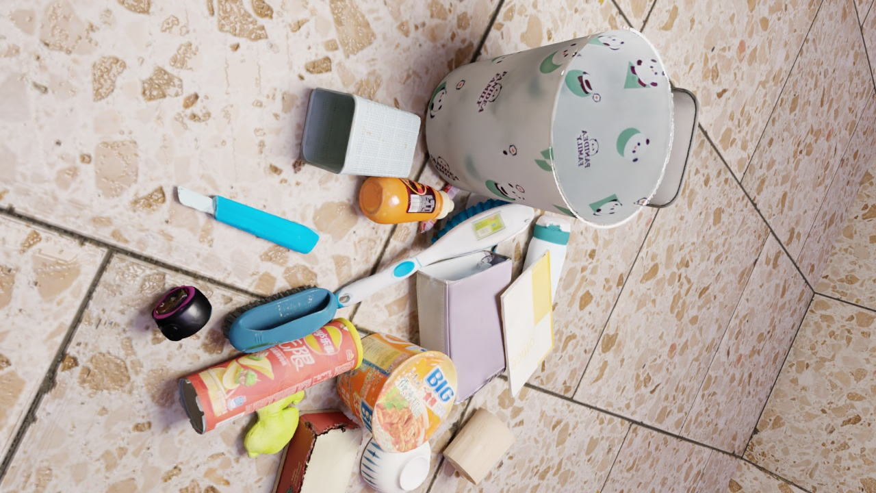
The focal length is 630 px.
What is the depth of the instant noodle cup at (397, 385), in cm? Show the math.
Edges: (442, 353), (381, 448)
Actual span parallel to the image plane: about 16.0 cm
Span in pixels = sqrt((442 - 381)^2 + (448 - 353)^2) = 113 px
Depth = focal length * actual span / span in pixels = 630 * 16.0 / 113 = 89.2 cm
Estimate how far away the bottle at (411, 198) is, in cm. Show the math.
Edges: (358, 201), (453, 201)
Actual span parallel to the image plane: about 12.8 cm
Span in pixels = 453 - 358 = 95 px
Depth = focal length * actual span / span in pixels = 630 * 12.8 / 95 = 84.9 cm
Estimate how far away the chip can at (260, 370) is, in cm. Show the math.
Edges: (183, 408), (361, 341)
Actual span parallel to the image plane: about 23.4 cm
Span in pixels = sqrt((361 - 183)^2 + (408 - 341)^2) = 190 px
Depth = focal length * actual span / span in pixels = 630 * 23.4 / 190 = 77.6 cm
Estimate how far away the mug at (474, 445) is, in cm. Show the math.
Edges: (500, 419), (458, 471)
Actual span parallel to the image plane: about 11.9 cm
Span in pixels = sqrt((500 - 458)^2 + (471 - 419)^2) = 67 px
Depth = focal length * actual span / span in pixels = 630 * 11.9 / 67 = 111.9 cm
